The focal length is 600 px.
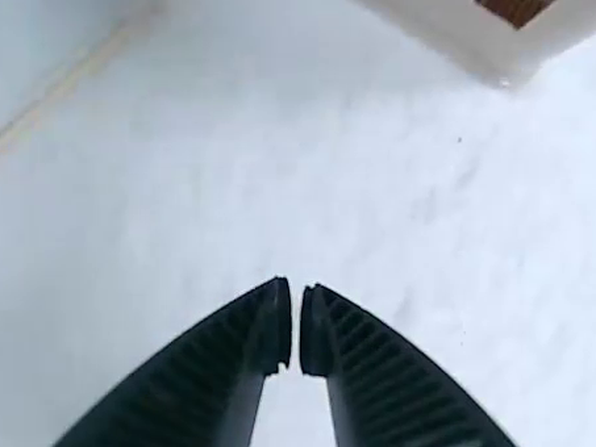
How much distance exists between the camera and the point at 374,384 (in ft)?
0.332

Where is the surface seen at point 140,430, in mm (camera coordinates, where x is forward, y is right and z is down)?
(90, -24, 31)

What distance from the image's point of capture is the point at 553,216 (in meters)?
0.298

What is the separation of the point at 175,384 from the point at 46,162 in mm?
227

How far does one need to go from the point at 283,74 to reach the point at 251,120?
0.028m

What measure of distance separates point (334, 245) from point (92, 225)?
11.9 centimetres

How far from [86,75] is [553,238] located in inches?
9.69

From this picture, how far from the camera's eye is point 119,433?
0.294 feet

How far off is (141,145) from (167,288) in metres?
0.072

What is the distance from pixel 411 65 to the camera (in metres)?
0.299

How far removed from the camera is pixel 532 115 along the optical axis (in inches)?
11.78

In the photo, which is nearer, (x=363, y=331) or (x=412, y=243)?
(x=363, y=331)

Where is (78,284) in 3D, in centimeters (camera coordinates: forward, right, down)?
(29.4, -10.7, 3.0)

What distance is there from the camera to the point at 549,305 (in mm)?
297

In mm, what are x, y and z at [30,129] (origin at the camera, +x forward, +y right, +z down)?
(296, -130, -46)

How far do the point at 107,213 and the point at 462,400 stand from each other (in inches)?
9.25

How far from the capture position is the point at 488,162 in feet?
0.980

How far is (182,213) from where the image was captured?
29.6 centimetres

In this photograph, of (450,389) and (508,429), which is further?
(508,429)

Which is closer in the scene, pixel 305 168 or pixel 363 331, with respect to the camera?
pixel 363 331

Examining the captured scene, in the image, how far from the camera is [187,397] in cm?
9.8
